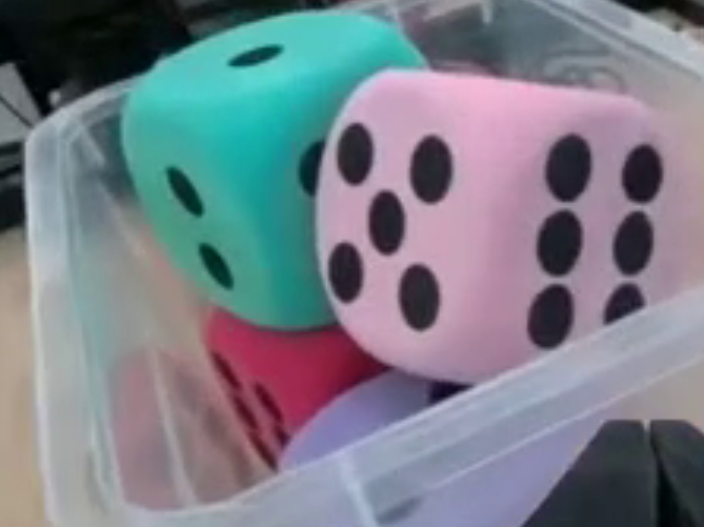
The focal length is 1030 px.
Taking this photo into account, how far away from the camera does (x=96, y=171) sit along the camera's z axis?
0.388m

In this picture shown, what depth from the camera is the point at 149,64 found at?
0.681m

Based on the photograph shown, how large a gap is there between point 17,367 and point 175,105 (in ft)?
0.922

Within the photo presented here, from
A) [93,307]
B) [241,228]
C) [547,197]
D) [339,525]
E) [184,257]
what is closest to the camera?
[339,525]

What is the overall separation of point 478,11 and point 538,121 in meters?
0.154

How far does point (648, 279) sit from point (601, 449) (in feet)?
0.647

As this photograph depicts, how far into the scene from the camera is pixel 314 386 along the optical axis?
1.095ft

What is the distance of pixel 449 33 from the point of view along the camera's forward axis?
39.8 cm

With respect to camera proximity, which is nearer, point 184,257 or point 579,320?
point 579,320

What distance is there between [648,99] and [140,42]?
439 millimetres

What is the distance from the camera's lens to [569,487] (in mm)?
84

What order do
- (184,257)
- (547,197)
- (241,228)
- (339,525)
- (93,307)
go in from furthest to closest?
(184,257) → (241,228) → (93,307) → (547,197) → (339,525)

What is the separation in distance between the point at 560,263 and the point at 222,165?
0.104 m

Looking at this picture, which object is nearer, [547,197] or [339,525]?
[339,525]

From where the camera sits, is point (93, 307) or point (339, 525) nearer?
point (339, 525)

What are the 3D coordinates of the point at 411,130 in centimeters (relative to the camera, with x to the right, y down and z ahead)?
(1.6, -3.4, 26.7)

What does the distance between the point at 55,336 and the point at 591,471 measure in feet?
0.609

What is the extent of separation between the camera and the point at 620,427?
10.1 centimetres

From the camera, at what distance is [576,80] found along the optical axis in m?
0.345

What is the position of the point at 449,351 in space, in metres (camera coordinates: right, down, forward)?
(0.025, 0.022, 0.261)

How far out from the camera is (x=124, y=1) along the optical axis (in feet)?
2.126

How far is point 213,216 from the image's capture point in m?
0.323

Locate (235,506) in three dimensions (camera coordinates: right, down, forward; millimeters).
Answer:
(-19, 42, 183)
